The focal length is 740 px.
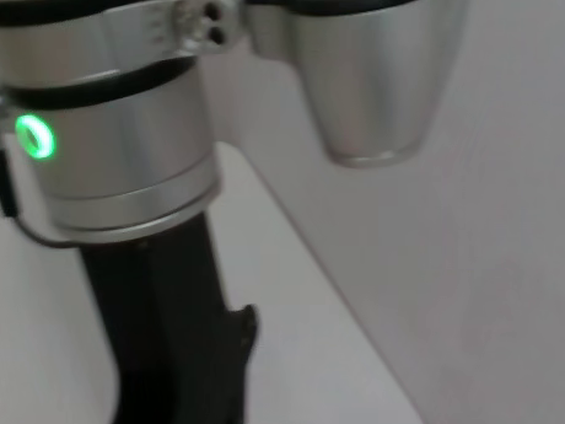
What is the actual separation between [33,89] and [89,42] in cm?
2.6

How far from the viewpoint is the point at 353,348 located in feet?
2.005

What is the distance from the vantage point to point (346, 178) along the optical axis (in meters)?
0.647

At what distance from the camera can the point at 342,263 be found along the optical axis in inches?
26.07

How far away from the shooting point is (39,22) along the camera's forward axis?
0.222m

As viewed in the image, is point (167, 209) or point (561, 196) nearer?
point (167, 209)

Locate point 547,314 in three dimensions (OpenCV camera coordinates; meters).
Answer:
(0.162, 0.063, 0.462)

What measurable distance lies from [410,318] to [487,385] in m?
0.087

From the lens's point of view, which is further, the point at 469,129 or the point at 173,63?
the point at 469,129

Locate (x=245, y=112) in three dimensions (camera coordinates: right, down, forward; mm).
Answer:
(-41, -108, 810)

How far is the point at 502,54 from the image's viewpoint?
487mm

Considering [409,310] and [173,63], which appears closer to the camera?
[173,63]

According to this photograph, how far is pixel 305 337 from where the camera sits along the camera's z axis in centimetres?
60.5

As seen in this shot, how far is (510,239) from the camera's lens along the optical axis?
0.487 metres

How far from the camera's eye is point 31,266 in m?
0.596

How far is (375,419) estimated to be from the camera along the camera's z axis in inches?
21.79

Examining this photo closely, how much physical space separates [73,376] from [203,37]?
35.5cm

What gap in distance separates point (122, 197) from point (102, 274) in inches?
1.64

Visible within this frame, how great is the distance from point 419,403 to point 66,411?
0.262 m

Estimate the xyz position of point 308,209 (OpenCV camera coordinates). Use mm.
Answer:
(25, -2, 707)

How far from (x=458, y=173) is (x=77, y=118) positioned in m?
0.346
